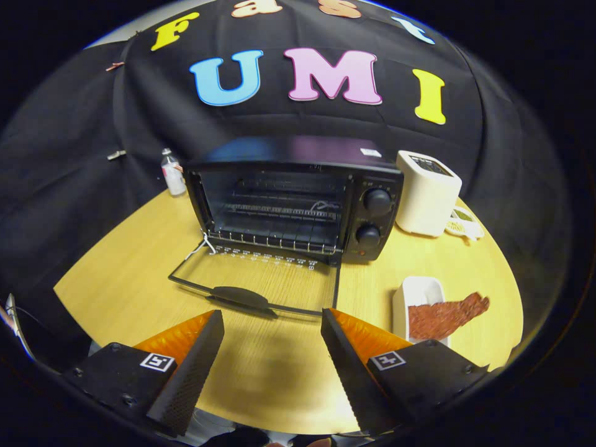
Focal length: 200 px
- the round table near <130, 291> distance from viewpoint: 11.0 inches.
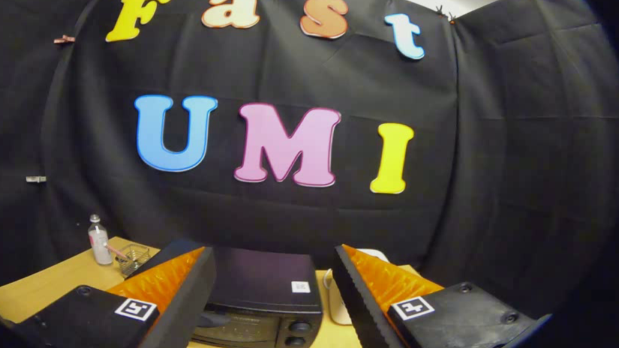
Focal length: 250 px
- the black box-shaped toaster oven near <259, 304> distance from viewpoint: 12.1 inches.
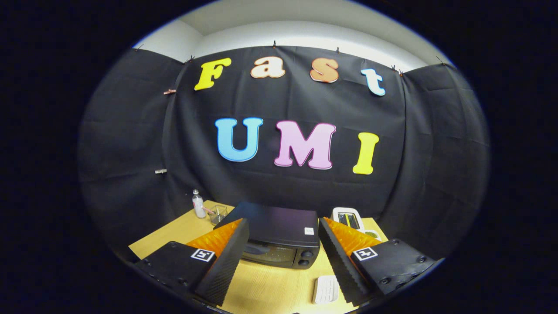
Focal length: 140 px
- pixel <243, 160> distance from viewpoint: 36.5 inches.
